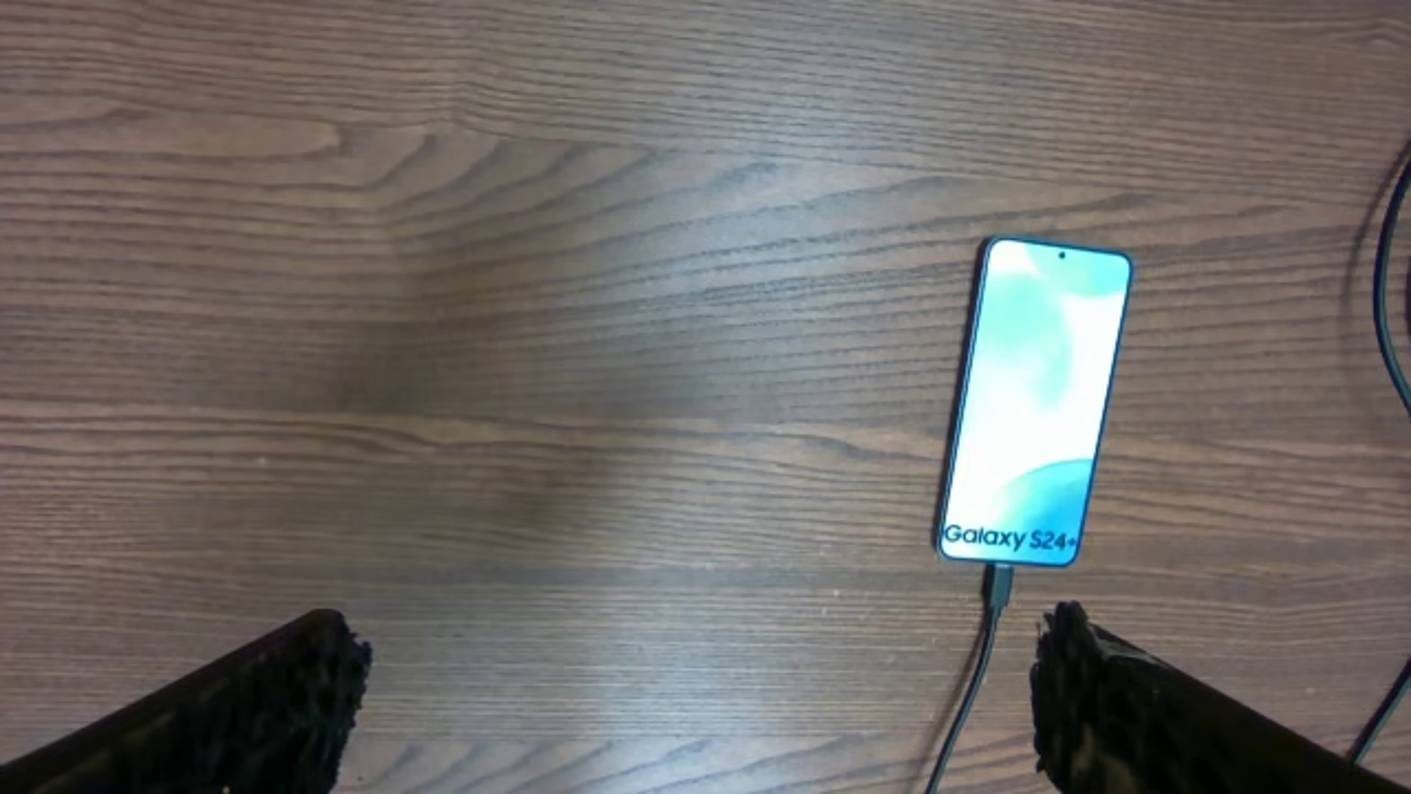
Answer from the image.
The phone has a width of 7.4 cm.
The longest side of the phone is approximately 15.4 cm.
